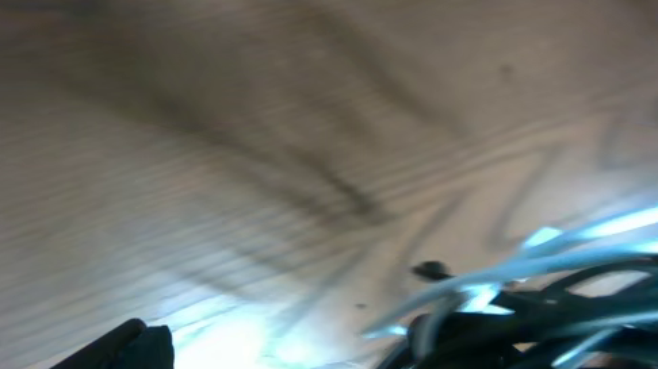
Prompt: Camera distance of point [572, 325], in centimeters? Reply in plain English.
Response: The depth of point [572, 325] is 9 cm.

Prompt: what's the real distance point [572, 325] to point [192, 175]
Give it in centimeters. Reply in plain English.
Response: The distance separating point [572, 325] and point [192, 175] is roughly 21 cm.

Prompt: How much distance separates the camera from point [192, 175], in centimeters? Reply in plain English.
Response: The range from the camera to point [192, 175] is 25 cm.

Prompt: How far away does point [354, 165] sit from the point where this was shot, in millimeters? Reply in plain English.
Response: The distance from the camera to point [354, 165] is 292 mm.

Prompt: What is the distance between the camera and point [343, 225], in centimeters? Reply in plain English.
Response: Point [343, 225] lies at roughly 29 cm from the camera.

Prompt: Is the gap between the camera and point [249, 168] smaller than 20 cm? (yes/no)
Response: no

